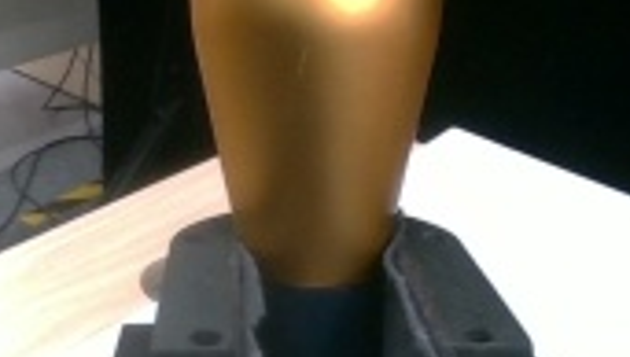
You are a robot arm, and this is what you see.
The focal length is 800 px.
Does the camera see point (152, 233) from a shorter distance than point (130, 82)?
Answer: yes
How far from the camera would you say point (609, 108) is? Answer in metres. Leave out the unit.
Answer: 0.858
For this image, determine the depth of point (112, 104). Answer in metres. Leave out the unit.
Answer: 1.460
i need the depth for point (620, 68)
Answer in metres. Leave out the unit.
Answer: 0.841
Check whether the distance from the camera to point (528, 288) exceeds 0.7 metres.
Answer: no
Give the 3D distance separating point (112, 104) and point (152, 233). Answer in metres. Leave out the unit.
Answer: 1.074
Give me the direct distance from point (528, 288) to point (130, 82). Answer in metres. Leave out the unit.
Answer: 1.125
